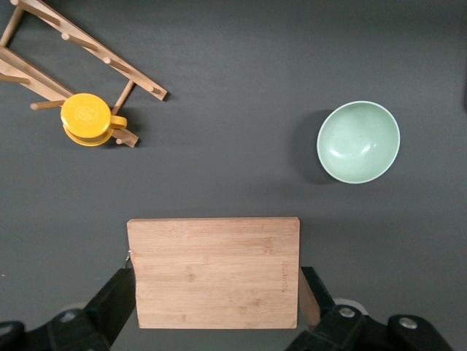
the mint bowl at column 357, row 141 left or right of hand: Right
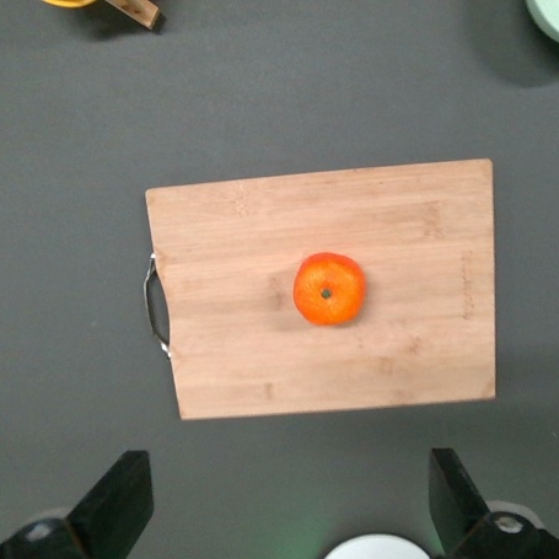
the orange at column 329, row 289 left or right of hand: Right
